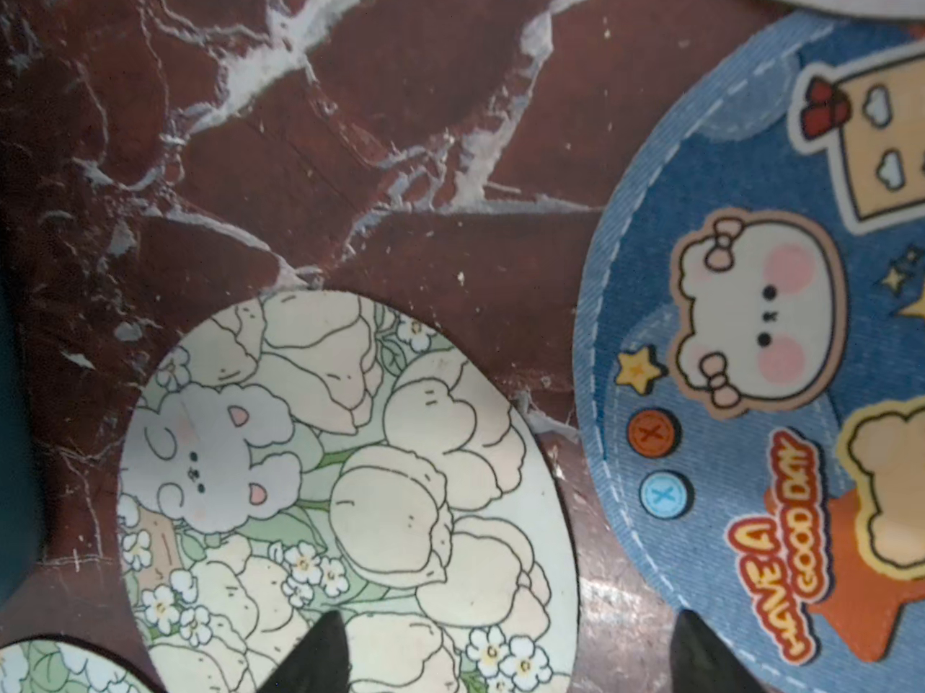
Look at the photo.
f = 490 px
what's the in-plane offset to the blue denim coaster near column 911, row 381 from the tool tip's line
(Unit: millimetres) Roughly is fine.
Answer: 103 mm to the right / 28 mm up.
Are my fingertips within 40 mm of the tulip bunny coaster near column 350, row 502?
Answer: No.
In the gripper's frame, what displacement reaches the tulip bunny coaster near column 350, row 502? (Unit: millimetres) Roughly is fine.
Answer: 54 mm to the left / 28 mm down / 65 mm forward.
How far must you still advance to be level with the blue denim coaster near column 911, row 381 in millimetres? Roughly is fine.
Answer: 46 mm.
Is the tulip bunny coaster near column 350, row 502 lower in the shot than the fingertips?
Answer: No.
